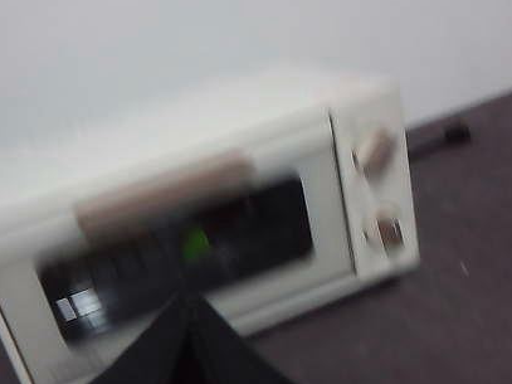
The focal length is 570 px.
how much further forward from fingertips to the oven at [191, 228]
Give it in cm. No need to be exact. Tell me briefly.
That'd be 32 cm.

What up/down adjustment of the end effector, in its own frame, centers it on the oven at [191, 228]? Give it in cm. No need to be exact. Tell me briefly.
Go 11 cm down.

